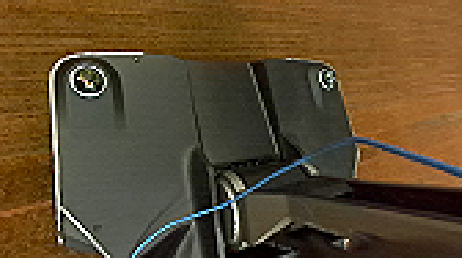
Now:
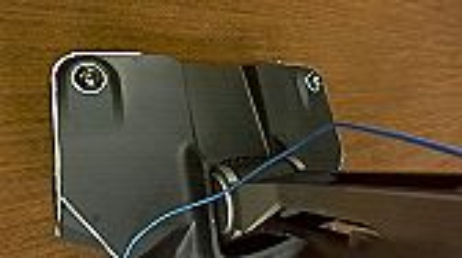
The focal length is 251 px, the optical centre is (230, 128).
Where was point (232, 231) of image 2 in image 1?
[240, 242]
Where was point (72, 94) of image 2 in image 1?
[72, 97]
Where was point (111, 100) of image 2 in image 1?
[112, 102]
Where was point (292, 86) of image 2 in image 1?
[304, 84]
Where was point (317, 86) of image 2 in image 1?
[331, 83]
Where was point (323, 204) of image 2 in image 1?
[340, 224]
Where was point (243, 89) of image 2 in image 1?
[251, 85]
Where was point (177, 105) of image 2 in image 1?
[181, 107]
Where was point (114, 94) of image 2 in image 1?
[114, 96]
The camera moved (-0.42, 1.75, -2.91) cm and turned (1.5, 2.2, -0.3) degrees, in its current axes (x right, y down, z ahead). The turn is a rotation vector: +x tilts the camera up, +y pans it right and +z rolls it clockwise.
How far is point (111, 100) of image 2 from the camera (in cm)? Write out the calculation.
Match in image 1: (112, 102)
Lens distortion: small
Without the rotation = (112, 102) rotated by (-1.5, -2.2, 0.3) degrees = (100, 108)
Shift in x = 100 - 111 = -11 px
Pixels from centre = 100 - 230 = -130 px
Depth = (focal length · move right - pixels from centre · move ahead) / shift = (251 · (-0.42) - (-130) · (-2.91)) / (-11) = (-105.42 - 378.3) / (-11) = -483.72 / (-11) = 44.0 cm
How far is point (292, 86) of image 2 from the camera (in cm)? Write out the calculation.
Match in image 1: (304, 84)
Lens distortion: small
Without the rotation = (304, 84) rotated by (-1.5, -2.2, 0.3) degrees = (294, 92)
Shift in y = 92 - 86 = 6 px, too small to triangulate
Depth ≈ 65.9 cm
